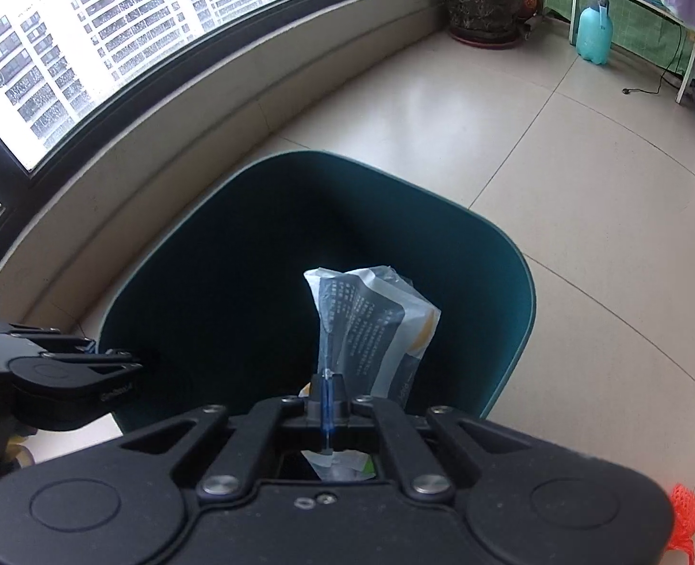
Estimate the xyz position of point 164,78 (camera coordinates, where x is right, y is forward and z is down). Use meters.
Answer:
(-0.344, 0.544, -0.400)

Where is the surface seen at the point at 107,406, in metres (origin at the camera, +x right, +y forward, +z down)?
(-0.128, 0.152, 0.065)

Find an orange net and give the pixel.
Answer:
(681, 533)

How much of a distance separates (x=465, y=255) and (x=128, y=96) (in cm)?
65.3

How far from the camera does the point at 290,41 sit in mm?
662

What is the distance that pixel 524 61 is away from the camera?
85.1cm

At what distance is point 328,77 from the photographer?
799 millimetres

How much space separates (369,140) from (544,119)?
0.428 metres

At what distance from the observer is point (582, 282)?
0.468 metres

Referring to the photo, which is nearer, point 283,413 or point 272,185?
point 283,413

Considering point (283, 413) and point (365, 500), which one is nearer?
point (365, 500)

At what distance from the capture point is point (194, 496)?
5.1cm

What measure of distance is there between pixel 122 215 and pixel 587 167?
91.9cm

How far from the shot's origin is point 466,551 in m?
0.039

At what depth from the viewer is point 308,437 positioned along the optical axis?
0.093 metres

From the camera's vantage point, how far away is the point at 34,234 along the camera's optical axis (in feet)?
1.392

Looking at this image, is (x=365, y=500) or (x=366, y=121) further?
(x=366, y=121)

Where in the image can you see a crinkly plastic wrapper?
(369, 322)

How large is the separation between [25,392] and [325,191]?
242mm
